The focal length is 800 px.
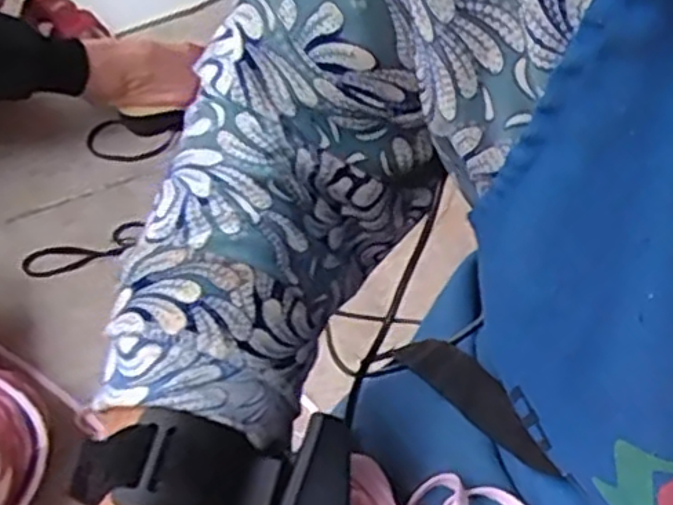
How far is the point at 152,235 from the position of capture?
316mm

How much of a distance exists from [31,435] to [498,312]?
0.626m

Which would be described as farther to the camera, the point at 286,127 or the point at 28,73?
the point at 28,73

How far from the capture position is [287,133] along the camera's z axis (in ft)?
1.026

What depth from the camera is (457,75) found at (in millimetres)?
261

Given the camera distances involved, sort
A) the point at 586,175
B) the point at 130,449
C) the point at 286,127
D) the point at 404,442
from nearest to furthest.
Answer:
the point at 586,175
the point at 130,449
the point at 286,127
the point at 404,442

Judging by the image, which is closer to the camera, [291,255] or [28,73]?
[291,255]

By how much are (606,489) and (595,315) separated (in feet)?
0.243

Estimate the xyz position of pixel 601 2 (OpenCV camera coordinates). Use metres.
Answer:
(0.067, -0.062, 0.201)

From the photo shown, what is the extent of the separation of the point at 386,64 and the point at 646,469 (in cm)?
16.4

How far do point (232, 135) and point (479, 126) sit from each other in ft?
0.303

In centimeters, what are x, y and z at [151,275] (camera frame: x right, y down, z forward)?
(-6.2, 1.0, 30.2)

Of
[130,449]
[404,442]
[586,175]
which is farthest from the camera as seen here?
[404,442]

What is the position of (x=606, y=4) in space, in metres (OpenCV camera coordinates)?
(0.068, -0.061, 0.200)

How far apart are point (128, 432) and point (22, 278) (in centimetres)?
86.1

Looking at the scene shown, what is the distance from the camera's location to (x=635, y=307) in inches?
8.86

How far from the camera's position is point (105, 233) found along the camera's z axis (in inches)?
43.68

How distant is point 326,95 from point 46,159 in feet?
3.259

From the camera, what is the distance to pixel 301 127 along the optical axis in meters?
0.314

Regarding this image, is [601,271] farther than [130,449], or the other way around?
[130,449]

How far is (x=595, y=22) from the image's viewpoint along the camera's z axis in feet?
0.672

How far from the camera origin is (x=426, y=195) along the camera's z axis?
376mm

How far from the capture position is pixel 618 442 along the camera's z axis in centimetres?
25.3
